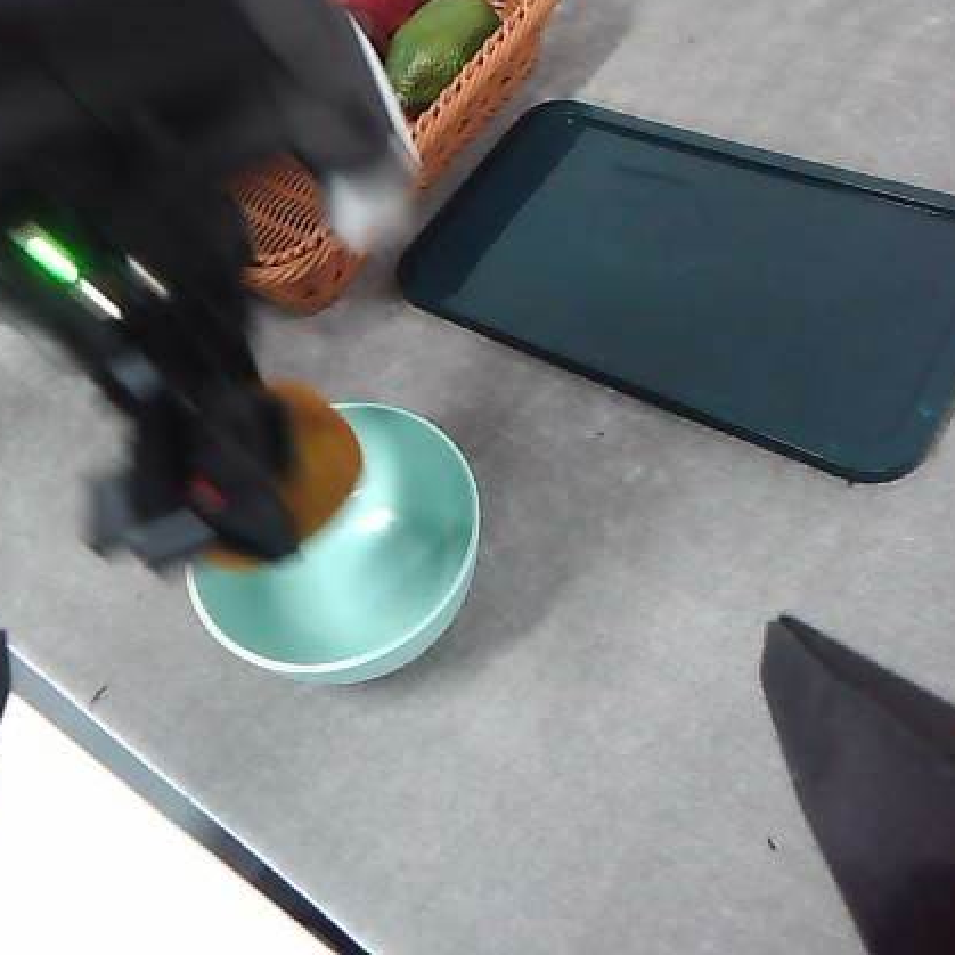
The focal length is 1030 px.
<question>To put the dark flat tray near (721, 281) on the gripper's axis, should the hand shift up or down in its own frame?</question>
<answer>Down</answer>
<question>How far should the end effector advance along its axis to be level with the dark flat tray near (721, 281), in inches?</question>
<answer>14.8 in</answer>
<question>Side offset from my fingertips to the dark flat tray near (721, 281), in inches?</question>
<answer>Right 6.3 in</answer>
